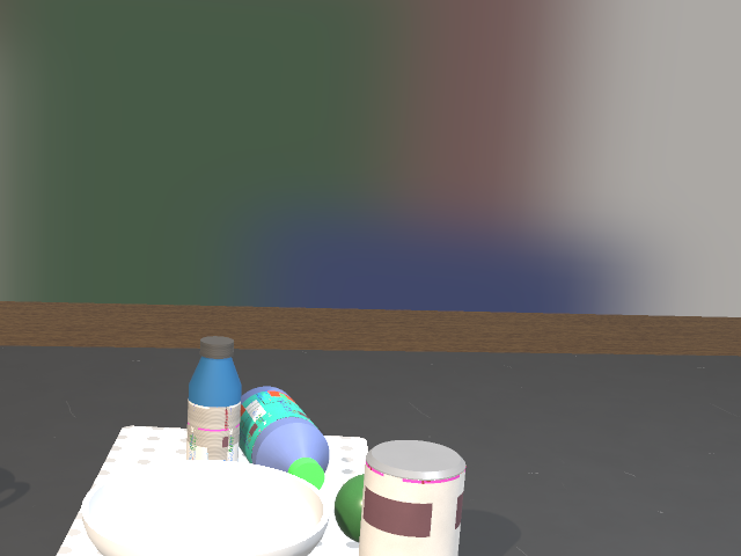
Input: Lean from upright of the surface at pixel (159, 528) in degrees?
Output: 61
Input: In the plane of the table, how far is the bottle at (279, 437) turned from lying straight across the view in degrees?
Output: 71
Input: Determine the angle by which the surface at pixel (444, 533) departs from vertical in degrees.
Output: 0
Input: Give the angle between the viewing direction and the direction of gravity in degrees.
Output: 79
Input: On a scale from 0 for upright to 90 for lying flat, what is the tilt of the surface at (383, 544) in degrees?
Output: 0
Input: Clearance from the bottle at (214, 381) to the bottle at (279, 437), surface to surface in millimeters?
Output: 7
